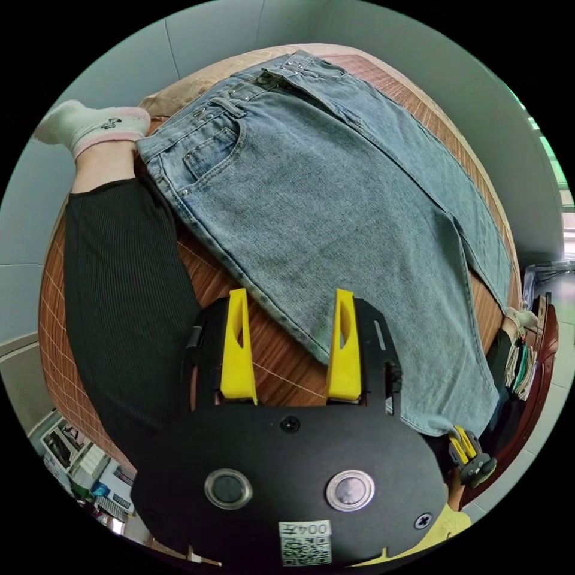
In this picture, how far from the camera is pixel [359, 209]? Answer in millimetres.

Roughly 181 mm

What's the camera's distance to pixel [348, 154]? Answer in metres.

Roughly 0.174 m

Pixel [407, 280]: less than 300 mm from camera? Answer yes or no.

Yes

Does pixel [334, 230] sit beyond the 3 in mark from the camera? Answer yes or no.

Yes

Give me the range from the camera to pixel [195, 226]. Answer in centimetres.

Roughly 15.5 cm

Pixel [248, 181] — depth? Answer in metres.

Roughly 0.161 m

